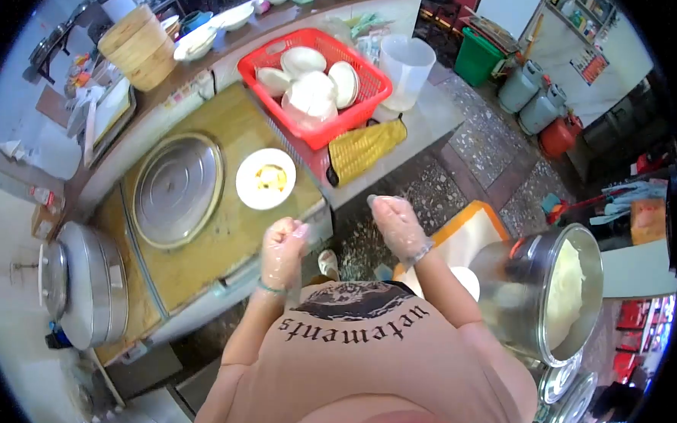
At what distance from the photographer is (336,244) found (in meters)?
1.47

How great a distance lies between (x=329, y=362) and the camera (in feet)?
0.69

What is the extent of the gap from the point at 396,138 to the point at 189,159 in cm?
72.2

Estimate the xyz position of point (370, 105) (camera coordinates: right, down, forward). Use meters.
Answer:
(0.110, -0.362, 0.736)

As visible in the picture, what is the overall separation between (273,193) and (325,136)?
0.953ft

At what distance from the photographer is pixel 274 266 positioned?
315 mm

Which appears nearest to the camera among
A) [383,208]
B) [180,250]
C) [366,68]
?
[383,208]

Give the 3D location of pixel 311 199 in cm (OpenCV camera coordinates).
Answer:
(-7.6, -3.3, 66.9)

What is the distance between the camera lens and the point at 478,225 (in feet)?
2.79

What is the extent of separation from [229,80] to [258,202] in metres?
0.60

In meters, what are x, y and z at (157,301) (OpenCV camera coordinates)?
(-0.613, 0.302, 0.578)

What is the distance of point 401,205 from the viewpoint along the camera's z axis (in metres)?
0.35

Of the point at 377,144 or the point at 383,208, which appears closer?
the point at 383,208

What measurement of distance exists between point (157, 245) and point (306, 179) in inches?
22.01

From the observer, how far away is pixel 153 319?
55.5 centimetres

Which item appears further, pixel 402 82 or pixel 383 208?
pixel 402 82

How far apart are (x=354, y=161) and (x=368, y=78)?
1.038 feet

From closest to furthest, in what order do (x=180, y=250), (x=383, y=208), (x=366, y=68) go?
(x=383, y=208), (x=180, y=250), (x=366, y=68)

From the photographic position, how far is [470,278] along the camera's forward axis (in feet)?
2.05

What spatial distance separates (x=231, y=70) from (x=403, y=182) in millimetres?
1228

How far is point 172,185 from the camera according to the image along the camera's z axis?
2.082ft

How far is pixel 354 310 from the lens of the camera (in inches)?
11.58
